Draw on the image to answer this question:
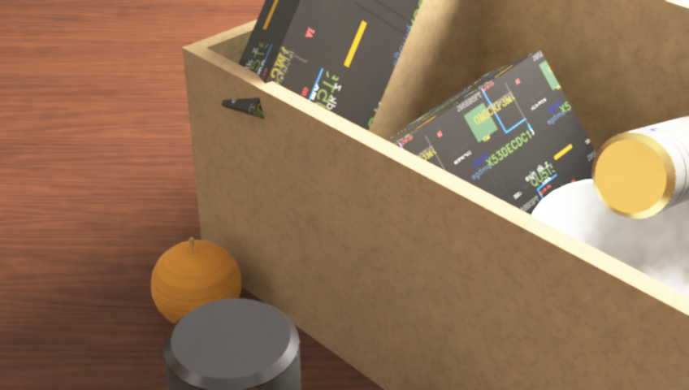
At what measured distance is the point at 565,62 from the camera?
31.55 inches

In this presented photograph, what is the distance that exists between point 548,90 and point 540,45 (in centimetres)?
12.6

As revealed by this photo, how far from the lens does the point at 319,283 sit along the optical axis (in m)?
0.643

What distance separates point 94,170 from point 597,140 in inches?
16.19

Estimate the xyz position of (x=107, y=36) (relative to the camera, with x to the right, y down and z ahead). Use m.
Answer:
(-0.247, -0.165, 1.063)

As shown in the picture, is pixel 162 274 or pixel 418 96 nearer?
pixel 162 274

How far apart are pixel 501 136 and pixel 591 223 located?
9.0cm

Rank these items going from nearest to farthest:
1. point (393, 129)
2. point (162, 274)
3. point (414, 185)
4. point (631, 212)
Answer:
point (414, 185) < point (631, 212) < point (162, 274) < point (393, 129)

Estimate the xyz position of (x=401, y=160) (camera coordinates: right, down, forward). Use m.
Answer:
(0.030, -0.018, 0.539)

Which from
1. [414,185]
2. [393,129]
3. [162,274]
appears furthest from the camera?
[393,129]

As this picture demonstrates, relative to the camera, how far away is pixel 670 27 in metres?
0.720

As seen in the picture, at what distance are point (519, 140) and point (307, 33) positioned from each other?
0.162 m

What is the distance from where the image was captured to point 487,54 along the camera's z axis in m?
0.859

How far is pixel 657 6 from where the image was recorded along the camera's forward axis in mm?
721

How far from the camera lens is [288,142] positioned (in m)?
0.607

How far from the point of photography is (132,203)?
0.807 meters

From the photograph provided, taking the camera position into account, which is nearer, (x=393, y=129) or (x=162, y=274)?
(x=162, y=274)

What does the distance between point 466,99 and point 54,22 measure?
1.953ft

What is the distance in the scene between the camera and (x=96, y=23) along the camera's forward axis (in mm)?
1092

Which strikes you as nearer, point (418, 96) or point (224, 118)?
point (224, 118)

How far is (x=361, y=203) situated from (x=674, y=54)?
0.290 meters

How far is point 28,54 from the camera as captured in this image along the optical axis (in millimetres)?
1028

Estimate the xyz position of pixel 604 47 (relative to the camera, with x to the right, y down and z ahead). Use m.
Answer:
(0.196, -0.111, 0.768)
